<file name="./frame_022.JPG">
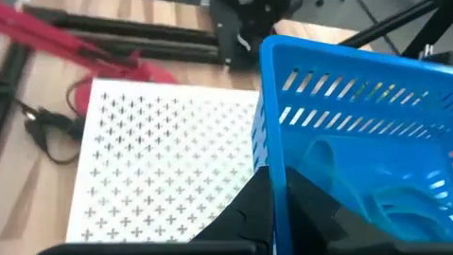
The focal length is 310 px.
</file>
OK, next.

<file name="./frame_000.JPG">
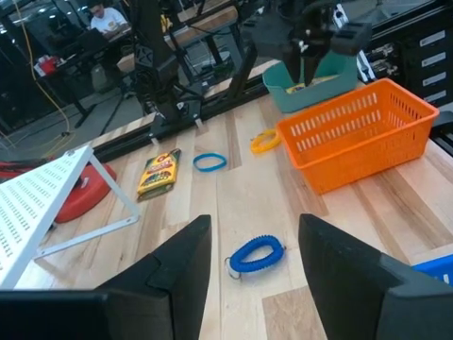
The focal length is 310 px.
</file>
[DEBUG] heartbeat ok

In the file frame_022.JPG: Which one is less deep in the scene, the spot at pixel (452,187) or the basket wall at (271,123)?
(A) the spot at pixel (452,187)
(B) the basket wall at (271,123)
(B)
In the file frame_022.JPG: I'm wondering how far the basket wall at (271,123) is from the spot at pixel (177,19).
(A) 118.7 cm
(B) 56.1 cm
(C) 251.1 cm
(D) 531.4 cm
(B)
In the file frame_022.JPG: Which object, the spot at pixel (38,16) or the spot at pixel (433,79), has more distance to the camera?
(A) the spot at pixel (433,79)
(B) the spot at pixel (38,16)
(B)
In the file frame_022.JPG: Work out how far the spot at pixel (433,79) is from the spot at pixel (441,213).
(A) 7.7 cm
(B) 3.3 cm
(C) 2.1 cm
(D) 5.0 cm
(A)
